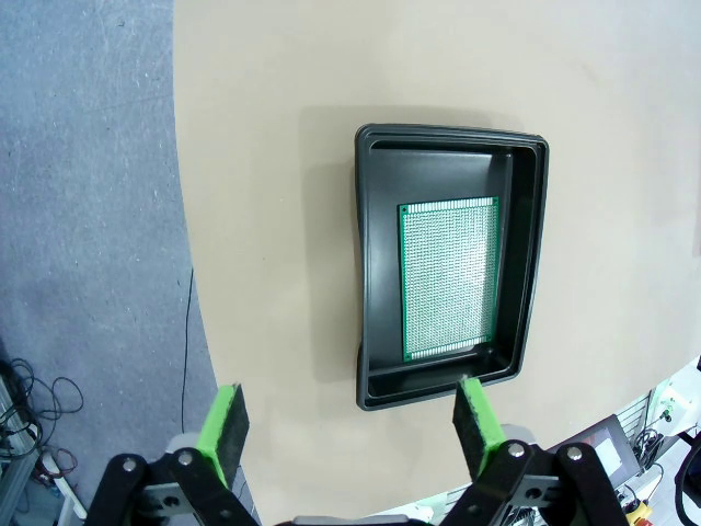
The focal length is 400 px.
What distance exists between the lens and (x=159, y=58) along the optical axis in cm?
90.9

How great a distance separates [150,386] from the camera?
116.4 centimetres

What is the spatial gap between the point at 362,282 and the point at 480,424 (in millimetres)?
140

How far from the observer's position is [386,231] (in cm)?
26.1

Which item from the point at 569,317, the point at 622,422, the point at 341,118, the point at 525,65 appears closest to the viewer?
the point at 341,118

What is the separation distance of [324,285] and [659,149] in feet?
1.28

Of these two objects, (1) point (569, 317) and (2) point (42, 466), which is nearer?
(1) point (569, 317)

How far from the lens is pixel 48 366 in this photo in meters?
1.05

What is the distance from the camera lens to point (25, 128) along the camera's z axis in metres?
0.84

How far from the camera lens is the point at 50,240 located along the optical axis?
37.77 inches

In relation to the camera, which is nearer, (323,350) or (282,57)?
(282,57)

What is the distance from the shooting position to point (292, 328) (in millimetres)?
264

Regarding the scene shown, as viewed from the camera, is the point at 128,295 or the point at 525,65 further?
the point at 128,295

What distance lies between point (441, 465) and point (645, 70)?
46.2 cm

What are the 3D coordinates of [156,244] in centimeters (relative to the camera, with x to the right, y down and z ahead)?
(-56.7, -6.8, 104.8)

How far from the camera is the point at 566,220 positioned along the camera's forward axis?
1.005ft

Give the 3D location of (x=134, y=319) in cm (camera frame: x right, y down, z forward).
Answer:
(-67.4, 15.9, 109.0)

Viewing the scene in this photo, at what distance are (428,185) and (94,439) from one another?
1.53 m

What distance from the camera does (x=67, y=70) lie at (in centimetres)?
83.4

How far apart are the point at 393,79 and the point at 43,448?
1735 mm

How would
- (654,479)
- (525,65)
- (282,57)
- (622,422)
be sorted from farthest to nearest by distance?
(654,479)
(622,422)
(525,65)
(282,57)

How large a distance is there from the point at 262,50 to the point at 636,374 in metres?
0.56

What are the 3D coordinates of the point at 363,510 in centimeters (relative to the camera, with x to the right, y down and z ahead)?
(1.2, 23.9, 33.9)
